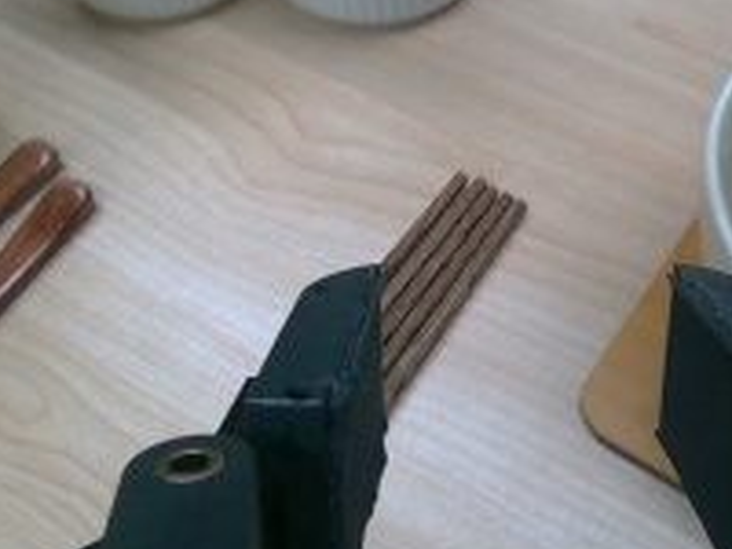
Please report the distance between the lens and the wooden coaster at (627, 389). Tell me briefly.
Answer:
The z-distance from the camera to the wooden coaster at (627, 389) is 20.4 centimetres.
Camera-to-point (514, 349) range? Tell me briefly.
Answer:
Along the camera's viewing axis, point (514, 349) is 22.0 centimetres out.
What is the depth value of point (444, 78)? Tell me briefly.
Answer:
The distance between the lens and point (444, 78) is 28.1 centimetres.
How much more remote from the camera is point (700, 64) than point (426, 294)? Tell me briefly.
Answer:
The extra depth of point (700, 64) over point (426, 294) is 3.8 centimetres.
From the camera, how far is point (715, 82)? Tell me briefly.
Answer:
From the viewpoint of this photo, point (715, 82) is 26.2 centimetres away.
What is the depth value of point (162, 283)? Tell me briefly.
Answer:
The z-distance from the camera to point (162, 283) is 25.1 centimetres.
